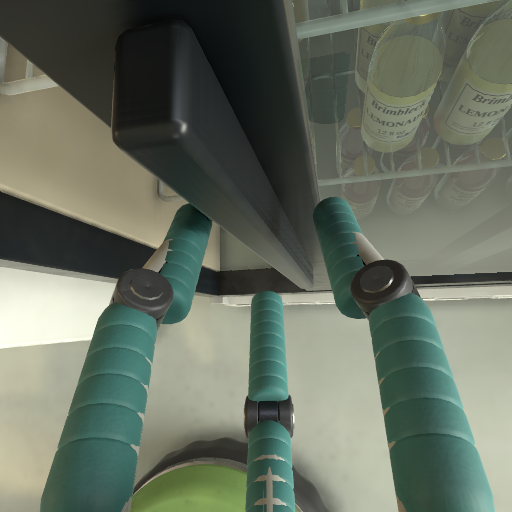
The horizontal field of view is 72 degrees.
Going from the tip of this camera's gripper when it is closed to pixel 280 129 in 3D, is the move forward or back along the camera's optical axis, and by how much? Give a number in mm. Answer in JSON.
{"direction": "back", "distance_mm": 37}

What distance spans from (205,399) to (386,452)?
0.491 m

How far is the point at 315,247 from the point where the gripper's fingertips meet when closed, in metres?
0.130

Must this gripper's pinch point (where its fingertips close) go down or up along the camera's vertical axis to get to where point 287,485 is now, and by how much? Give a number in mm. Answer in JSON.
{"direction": "down", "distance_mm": 61}

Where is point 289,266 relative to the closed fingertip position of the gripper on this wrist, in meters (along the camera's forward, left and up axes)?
(0.060, -0.015, -0.002)

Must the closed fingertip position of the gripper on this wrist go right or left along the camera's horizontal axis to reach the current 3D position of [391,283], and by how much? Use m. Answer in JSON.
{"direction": "right", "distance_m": 0.028}

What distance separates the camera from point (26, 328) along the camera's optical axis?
0.609m

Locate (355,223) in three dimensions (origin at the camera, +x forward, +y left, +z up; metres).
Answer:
(0.112, -0.032, 0.010)

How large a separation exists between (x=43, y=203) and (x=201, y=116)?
11.32 inches

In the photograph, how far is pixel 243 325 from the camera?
1009 millimetres

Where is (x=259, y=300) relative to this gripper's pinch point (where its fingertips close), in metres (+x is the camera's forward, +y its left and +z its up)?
(0.019, 0.002, -0.015)

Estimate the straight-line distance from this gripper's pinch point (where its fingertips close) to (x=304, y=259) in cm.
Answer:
12.3

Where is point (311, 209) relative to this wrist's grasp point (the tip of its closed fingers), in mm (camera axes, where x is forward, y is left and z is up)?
(33, -23, 25)

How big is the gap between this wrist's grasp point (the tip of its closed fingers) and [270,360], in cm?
3.4

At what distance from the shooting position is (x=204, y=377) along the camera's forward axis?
3.312ft

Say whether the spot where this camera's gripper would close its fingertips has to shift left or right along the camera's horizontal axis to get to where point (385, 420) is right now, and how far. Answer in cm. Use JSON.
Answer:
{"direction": "right", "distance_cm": 2.1}

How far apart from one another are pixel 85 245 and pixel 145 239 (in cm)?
10.5

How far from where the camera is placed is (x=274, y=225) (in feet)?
0.419

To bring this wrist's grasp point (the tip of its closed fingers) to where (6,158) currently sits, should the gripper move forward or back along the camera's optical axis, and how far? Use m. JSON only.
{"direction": "forward", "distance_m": 0.130}

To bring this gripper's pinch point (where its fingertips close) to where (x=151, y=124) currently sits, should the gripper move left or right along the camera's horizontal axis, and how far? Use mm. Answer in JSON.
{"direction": "left", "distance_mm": 19}
